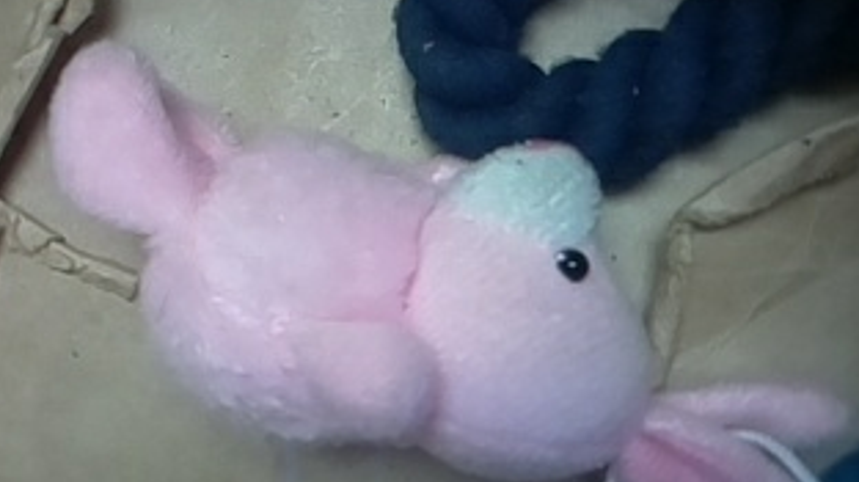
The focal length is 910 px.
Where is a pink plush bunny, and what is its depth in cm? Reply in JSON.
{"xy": [337, 293], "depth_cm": 10.1}
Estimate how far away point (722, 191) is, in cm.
11.9
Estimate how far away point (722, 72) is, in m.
0.115
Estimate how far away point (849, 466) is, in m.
0.120
